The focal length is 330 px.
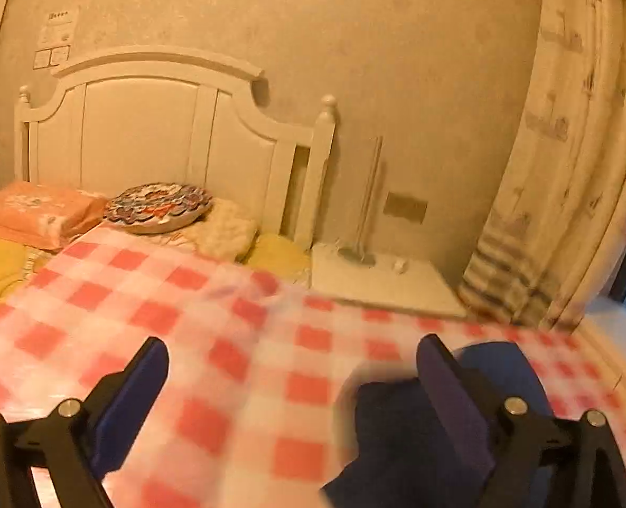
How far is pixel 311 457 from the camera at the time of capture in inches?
12.15

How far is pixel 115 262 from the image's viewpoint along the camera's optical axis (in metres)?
0.460

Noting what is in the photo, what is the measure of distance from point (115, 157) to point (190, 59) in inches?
20.44

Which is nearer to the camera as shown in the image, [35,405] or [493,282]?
[35,405]

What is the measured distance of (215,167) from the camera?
1.172m

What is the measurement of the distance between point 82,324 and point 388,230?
1.163m

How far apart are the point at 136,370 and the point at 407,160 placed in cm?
125.4

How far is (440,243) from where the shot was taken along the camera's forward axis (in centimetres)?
132.9

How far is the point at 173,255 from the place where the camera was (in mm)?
531

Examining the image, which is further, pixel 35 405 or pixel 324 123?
pixel 324 123

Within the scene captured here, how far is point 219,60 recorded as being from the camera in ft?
3.223

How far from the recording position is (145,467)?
217mm

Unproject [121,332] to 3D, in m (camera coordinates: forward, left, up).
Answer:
(0.338, 0.229, -0.096)

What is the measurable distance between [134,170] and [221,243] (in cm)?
59.8

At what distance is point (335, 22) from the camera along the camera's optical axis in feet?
3.247

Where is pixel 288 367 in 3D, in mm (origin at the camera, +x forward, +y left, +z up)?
(436, 33, -159)

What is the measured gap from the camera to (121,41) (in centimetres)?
98.3

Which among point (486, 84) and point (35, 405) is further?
point (486, 84)

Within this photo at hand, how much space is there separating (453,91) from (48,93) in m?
1.825

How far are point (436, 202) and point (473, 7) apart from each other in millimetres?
869

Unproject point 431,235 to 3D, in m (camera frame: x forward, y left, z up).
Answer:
(1.316, -0.503, 0.077)
